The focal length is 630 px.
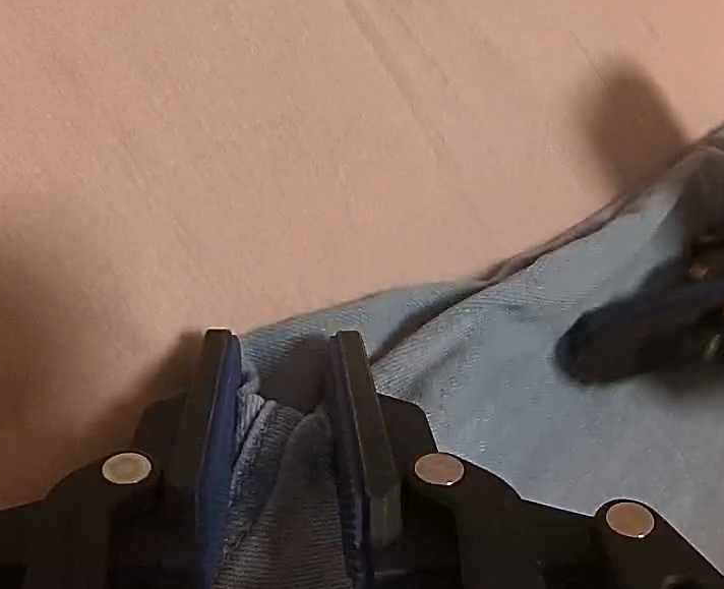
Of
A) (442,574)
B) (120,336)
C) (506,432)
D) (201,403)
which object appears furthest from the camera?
(506,432)

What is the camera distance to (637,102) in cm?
23.9

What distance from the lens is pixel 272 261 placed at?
0.454 feet

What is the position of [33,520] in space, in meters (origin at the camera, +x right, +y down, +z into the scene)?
(-0.041, 0.031, 0.070)

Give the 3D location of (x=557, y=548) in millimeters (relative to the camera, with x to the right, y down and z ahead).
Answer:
(25, 33, 73)

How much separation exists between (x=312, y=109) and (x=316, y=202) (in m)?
0.025

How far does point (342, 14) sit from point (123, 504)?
0.143 metres

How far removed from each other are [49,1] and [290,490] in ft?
0.392

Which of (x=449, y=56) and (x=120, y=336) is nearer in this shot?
(x=120, y=336)

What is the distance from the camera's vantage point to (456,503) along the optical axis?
7.6cm

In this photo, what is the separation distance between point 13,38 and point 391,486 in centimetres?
11.9

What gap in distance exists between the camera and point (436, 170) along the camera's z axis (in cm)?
17.0

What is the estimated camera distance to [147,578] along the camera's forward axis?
0.068 metres

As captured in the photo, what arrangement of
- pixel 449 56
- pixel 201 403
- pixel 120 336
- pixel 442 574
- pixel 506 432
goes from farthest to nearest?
pixel 449 56
pixel 506 432
pixel 120 336
pixel 201 403
pixel 442 574

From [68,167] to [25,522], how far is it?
0.077 m

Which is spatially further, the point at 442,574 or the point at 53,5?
the point at 53,5

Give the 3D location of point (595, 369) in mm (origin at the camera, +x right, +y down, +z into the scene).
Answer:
(64, 22, 165)

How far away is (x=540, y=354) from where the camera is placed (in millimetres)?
162

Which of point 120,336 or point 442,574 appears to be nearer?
point 442,574

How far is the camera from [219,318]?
0.129m

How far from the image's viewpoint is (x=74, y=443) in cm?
10.9

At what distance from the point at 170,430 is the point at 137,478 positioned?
0.049 feet

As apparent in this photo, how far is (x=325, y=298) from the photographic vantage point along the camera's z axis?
0.143 metres
